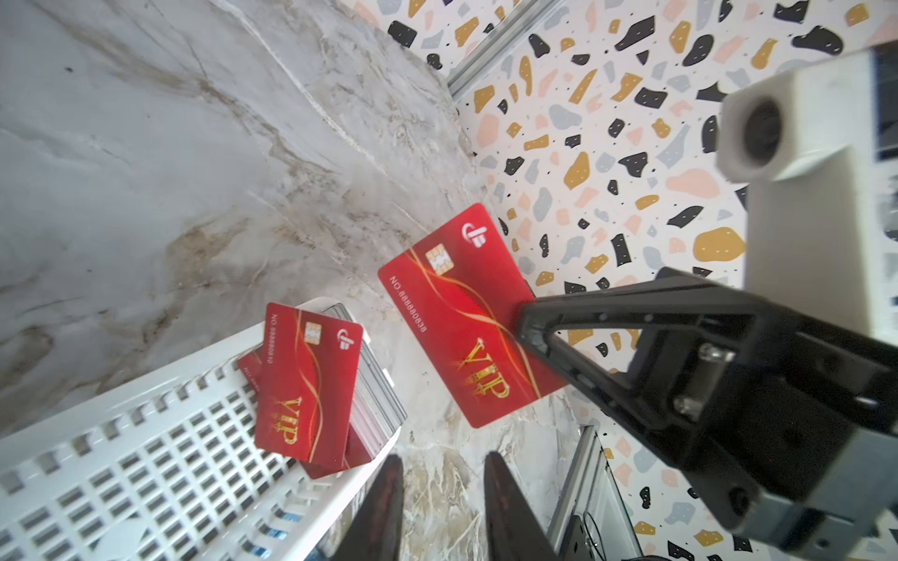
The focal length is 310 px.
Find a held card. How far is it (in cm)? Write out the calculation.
Position in the image: (462, 316)
Edges: (427, 235), (532, 403)
Size in the image = sqrt((532 - 427)^2 + (403 - 235)^2) = 198 px
Physical size: about 8.4 cm
Depth = focal length * physical size / size in the image = 310 * 8.4 / 198 = 13.2 cm
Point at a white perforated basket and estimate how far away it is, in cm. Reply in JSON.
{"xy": [122, 462], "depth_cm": 14.6}
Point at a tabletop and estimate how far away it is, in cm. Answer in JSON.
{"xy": [170, 145], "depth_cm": 20.5}
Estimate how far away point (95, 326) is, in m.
0.154
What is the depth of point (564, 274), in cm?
63.8
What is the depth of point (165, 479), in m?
0.154
